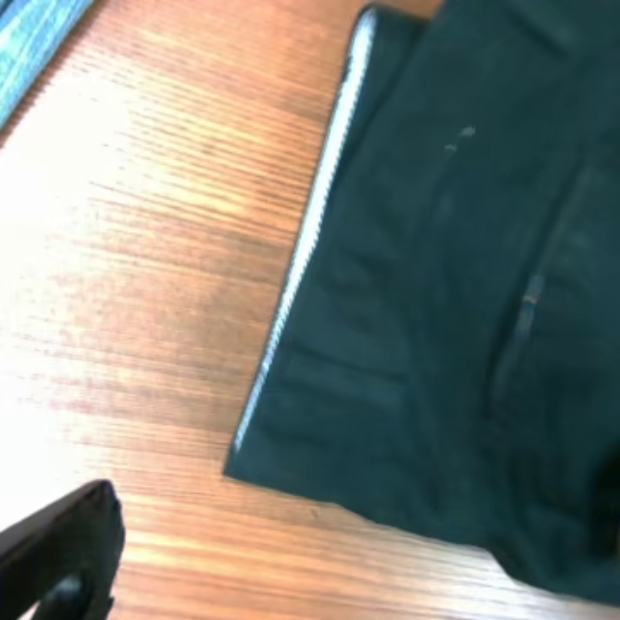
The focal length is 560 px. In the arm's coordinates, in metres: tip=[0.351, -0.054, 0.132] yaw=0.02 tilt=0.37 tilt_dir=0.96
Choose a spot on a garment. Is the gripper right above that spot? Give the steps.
Garment: at (603, 300)
Spot straight below the gripper: (297, 339)
Gap right in the picture ≈ 0.143 m
Gap up in the picture ≈ 0.013 m
Picture right, in the arm's axes = (cos(yaw), sin(yaw)) = (cos(0.02), sin(0.02)) = (1.000, 0.020)
Picture up, in the arm's axes = (-sin(yaw), cos(yaw)) = (-0.020, 1.000)
Move = gap right × picture right + gap up × picture up = 0.143 × (1.000, 0.020) + 0.013 × (-0.020, 1.000) = (0.143, 0.016) m
Target = tip + move = (0.351, -0.054) + (0.143, 0.016) = (0.494, -0.038) m
Length of the move = √(0.143² + 0.016²) = 0.144 m
Lined up (within 0.02 m)? 0.144 ≥ 0.02, so no
